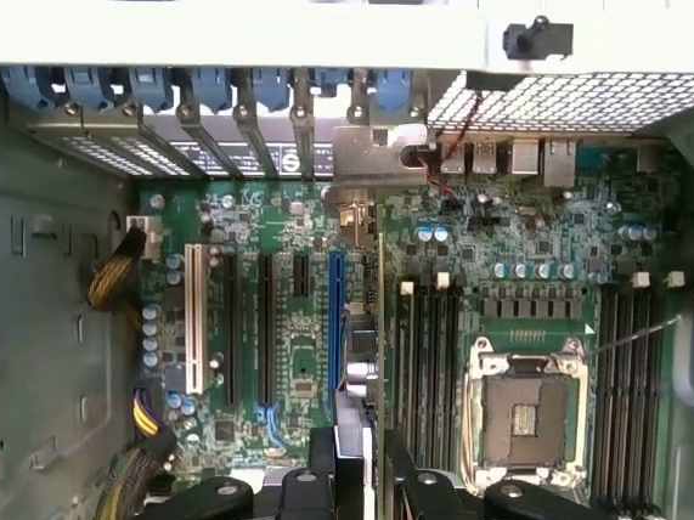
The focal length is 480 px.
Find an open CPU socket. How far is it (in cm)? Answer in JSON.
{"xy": [528, 413], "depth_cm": 28.9}
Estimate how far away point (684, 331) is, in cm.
28.3
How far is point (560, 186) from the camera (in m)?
0.252
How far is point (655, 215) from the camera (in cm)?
28.3
